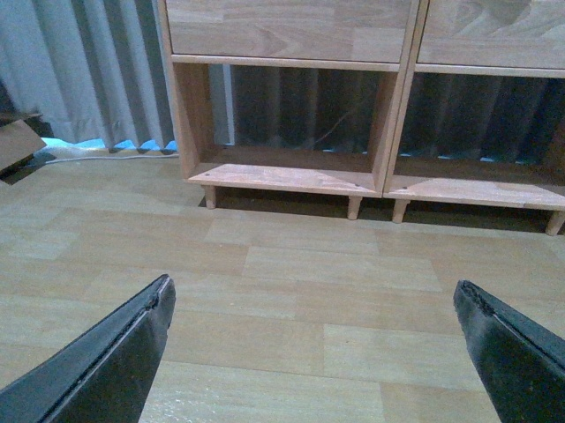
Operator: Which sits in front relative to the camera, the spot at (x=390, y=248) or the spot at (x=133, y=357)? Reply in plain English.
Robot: Between the spot at (x=390, y=248) and the spot at (x=133, y=357), the one that comes first in depth is the spot at (x=133, y=357).
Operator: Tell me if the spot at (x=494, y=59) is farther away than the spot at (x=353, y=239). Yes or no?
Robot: No
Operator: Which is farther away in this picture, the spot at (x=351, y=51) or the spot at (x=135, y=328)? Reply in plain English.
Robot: Of the spot at (x=351, y=51) and the spot at (x=135, y=328), the one sitting further away is the spot at (x=351, y=51).
